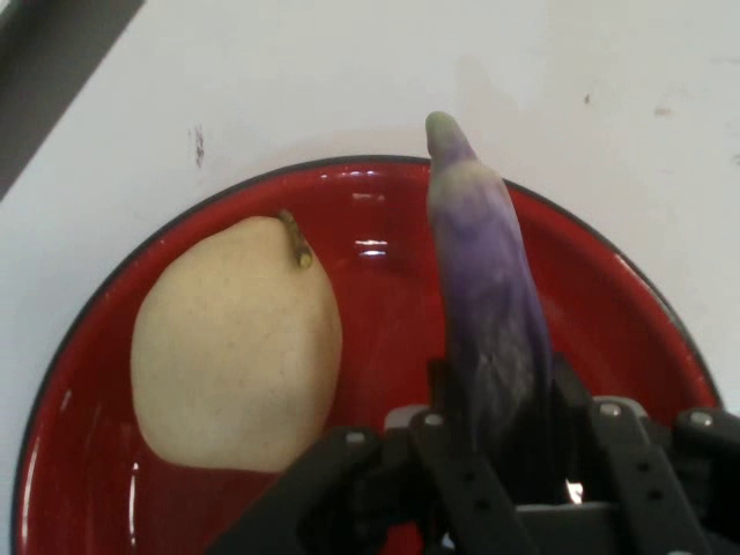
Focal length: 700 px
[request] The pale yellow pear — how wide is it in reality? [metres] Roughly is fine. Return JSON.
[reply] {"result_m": 0.07}
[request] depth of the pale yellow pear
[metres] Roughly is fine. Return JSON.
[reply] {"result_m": 0.22}
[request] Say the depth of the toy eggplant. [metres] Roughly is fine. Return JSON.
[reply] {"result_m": 0.16}
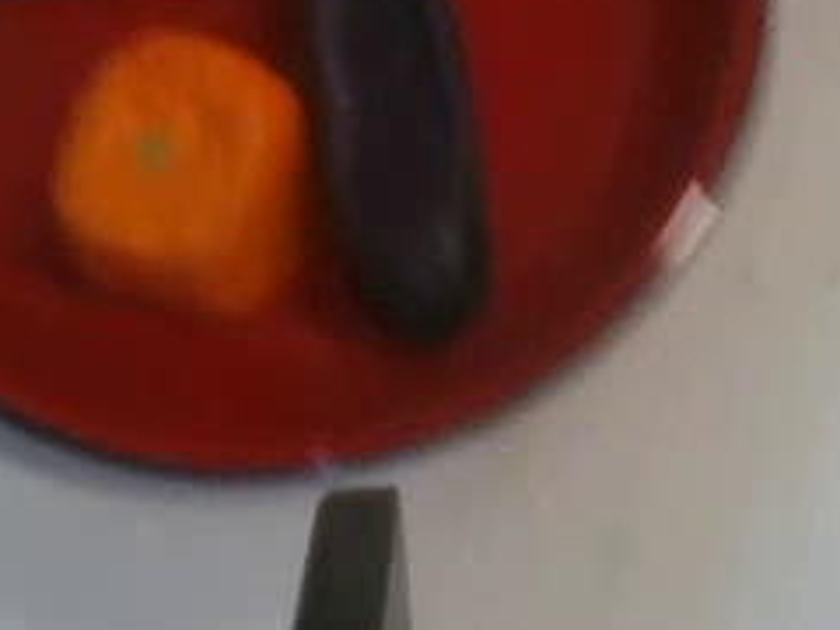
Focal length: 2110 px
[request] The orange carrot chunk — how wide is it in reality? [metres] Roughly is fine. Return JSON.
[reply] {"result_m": 0.06}
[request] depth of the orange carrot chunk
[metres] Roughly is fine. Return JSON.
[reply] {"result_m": 0.48}
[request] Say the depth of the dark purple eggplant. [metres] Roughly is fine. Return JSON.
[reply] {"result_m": 0.50}
